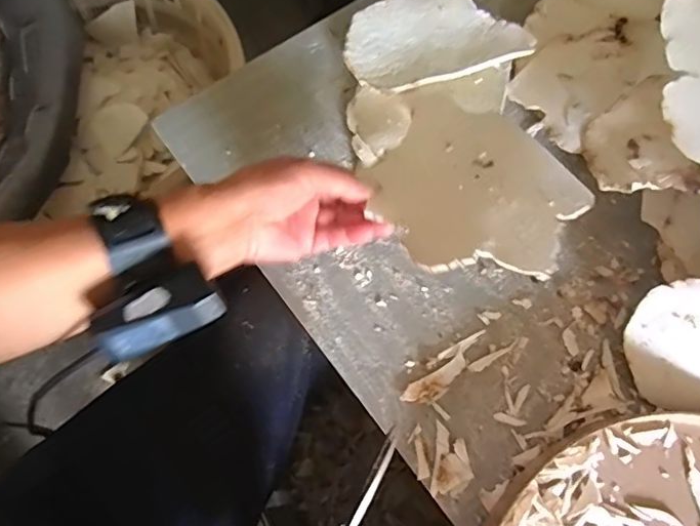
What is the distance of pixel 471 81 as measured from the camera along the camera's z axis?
1.646 feet

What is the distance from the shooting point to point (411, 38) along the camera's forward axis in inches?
20.51

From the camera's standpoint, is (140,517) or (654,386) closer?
(654,386)

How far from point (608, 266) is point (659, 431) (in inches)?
5.26

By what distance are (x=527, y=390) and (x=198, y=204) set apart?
0.894ft

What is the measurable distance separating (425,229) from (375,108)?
0.488ft

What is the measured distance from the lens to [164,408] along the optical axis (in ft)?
1.64

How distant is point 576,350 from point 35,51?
788 mm

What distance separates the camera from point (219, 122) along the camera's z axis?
519mm

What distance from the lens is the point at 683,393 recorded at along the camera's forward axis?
41.1cm

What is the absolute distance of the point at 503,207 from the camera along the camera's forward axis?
0.40 m

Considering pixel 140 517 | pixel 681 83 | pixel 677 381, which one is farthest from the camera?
pixel 140 517

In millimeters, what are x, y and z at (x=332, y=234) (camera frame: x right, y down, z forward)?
(-12, -21, 425)

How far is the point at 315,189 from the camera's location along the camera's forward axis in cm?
39.6

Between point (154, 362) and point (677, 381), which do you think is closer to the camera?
point (677, 381)

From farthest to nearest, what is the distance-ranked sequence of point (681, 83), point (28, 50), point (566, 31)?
point (28, 50), point (566, 31), point (681, 83)

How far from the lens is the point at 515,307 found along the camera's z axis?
1.488ft

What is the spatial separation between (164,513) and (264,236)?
261 mm

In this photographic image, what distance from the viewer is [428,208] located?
405mm

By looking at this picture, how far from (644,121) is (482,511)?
31.1cm

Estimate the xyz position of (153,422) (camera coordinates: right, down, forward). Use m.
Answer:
(-0.166, 0.136, 0.495)

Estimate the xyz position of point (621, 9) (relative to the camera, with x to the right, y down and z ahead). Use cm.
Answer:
(24.9, -23.1, 52.6)

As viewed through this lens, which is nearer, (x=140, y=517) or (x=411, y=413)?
(x=411, y=413)
